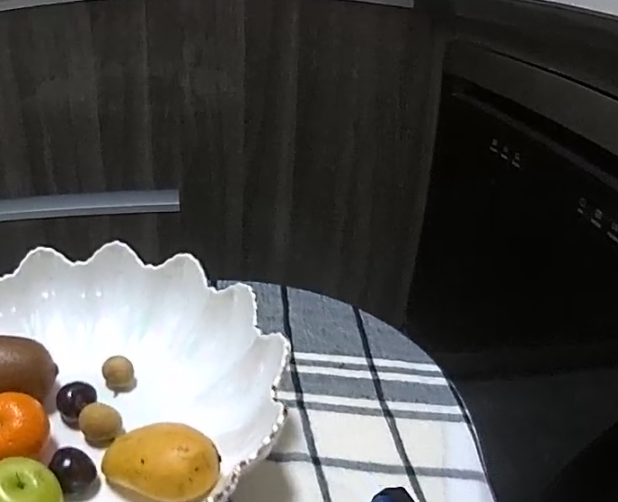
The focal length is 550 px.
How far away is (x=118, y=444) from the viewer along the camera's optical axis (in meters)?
0.28

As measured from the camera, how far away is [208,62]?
0.78 meters

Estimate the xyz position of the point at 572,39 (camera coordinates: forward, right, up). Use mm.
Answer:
(516, 292, 231)

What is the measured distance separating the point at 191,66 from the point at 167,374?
53.8cm

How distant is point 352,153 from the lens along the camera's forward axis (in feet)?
2.92

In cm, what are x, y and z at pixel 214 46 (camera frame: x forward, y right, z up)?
(76.6, -12.3, 30.2)

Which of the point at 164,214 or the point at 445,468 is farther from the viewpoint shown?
the point at 164,214

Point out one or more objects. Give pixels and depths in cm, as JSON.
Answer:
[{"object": "black oven", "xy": [566, 263], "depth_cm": 55.9}, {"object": "white scalloped bowl", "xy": [162, 308], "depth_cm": 40.6}, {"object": "mango", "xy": [162, 462], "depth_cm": 25.7}, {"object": "green apple", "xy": [20, 501], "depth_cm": 22.6}]

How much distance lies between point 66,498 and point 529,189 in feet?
1.88

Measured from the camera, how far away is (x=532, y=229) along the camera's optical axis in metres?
0.62

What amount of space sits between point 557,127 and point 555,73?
0.210 ft

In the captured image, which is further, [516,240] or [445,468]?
[516,240]

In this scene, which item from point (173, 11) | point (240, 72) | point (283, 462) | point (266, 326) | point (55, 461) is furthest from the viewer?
point (240, 72)

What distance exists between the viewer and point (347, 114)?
2.813 ft

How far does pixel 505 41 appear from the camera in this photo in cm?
64.6

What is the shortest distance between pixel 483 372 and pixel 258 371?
1.659 ft

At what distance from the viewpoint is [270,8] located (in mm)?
758

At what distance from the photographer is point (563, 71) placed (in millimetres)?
540
